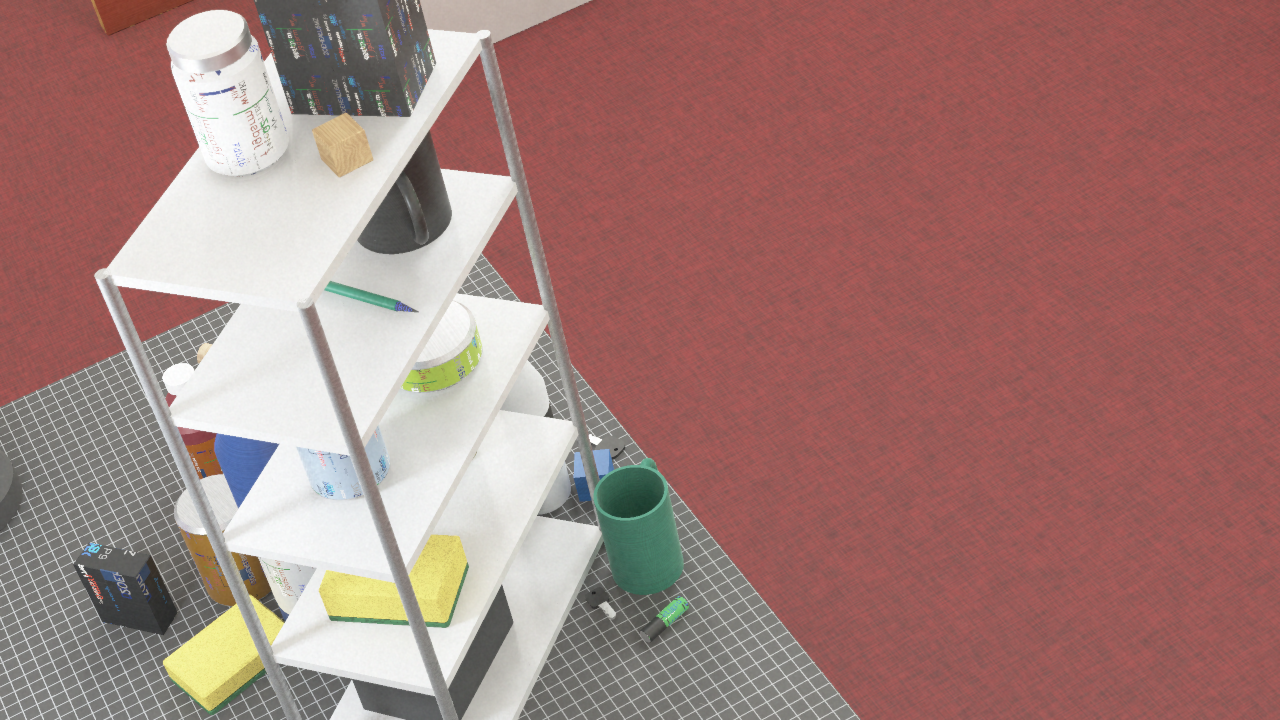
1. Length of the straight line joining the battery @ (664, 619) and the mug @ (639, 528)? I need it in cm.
9 centimetres.
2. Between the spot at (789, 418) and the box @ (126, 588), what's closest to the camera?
The box @ (126, 588).
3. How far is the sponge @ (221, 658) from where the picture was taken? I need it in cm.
197 centimetres.
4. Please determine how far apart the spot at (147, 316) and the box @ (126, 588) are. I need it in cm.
150 centimetres.
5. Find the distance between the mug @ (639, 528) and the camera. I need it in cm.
192 centimetres.
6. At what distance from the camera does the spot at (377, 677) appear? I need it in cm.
177 centimetres.
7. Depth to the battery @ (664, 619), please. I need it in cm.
194 centimetres.
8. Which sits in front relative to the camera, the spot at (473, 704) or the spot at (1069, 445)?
The spot at (473, 704).
